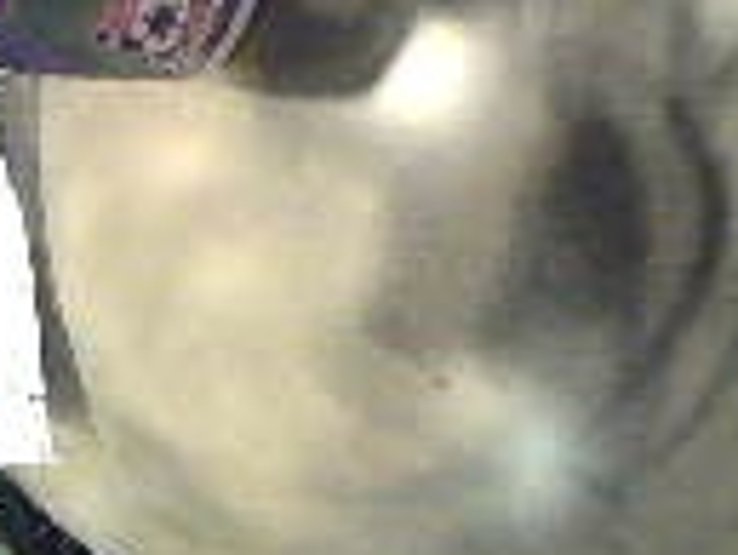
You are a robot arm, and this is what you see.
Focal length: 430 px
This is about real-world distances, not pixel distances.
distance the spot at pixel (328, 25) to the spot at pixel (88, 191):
0.133 metres
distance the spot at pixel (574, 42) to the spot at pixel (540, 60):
0.008 metres
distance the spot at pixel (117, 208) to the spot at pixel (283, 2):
0.108 metres
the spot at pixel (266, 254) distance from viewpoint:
0.125 metres
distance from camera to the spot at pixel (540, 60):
0.077 metres
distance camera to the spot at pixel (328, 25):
0.093 metres
